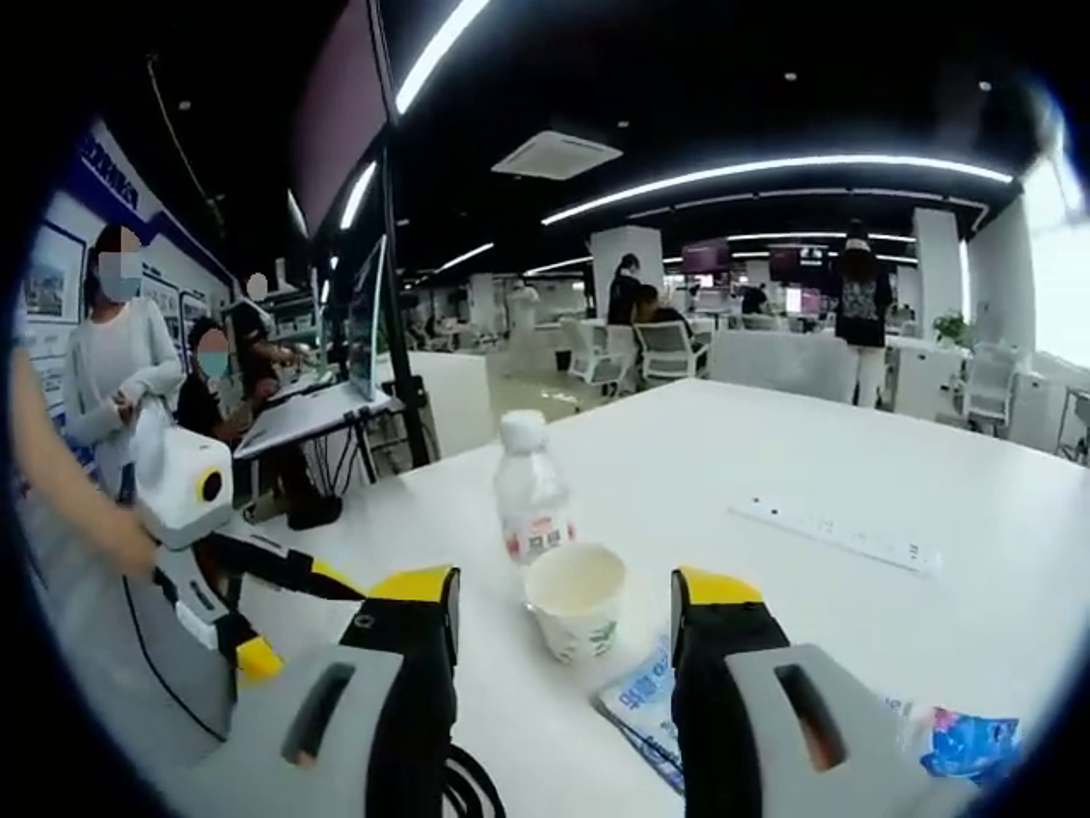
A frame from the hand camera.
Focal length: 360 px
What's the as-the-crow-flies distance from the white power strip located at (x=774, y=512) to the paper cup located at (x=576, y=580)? Roughly 293 mm.
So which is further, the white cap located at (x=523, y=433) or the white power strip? The white power strip.
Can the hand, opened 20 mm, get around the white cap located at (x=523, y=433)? No.
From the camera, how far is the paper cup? Roughly 232 mm.
